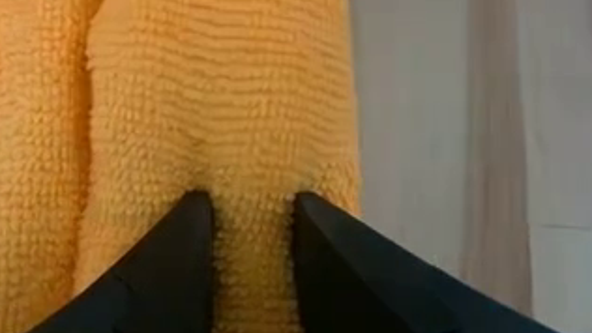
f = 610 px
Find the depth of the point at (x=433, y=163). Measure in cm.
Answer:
12.5 cm
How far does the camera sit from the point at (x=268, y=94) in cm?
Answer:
10.8 cm
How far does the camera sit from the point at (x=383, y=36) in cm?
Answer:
12.8 cm
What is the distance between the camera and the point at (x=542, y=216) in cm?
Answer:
12.7 cm
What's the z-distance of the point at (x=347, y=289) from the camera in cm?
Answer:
7.9 cm
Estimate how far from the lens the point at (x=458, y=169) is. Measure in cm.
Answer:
12.6 cm
